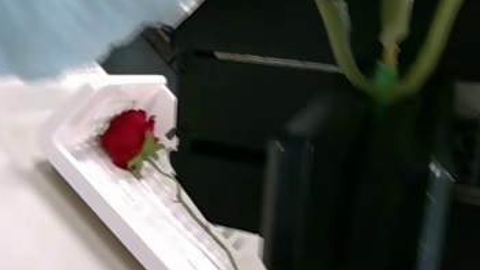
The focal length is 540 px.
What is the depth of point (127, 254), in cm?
62.8
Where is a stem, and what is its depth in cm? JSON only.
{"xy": [229, 258], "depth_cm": 81.1}
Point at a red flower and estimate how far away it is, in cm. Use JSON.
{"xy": [126, 137], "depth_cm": 75.3}
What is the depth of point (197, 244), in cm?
77.7
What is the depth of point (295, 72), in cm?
12.0
